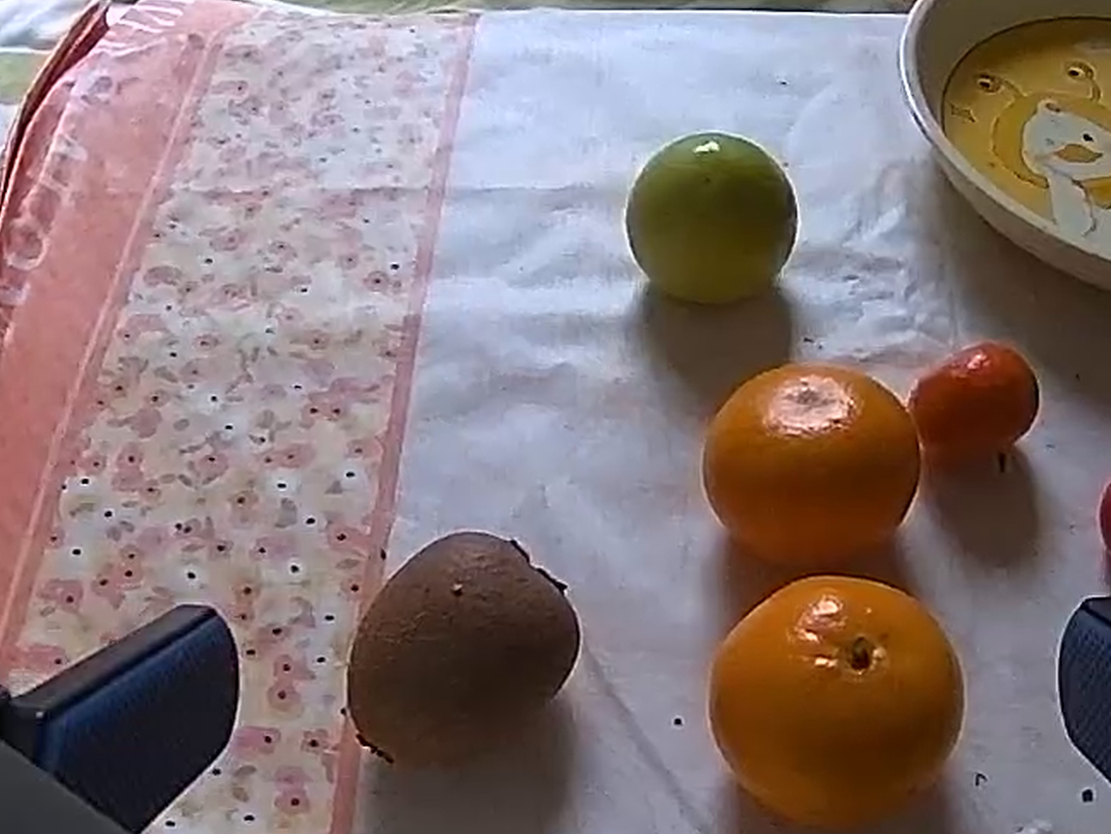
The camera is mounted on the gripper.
Question: If a divider were set up midway between the orange near (834, 702) and the kiwi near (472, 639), which compartment would the kiwi end up in, from the camera's view: left or right?
Answer: Left

Question: For someone standing across from the camera and looking straight back at it, is the kiwi to the right or left of the orange near (834, 702)?
Answer: Right

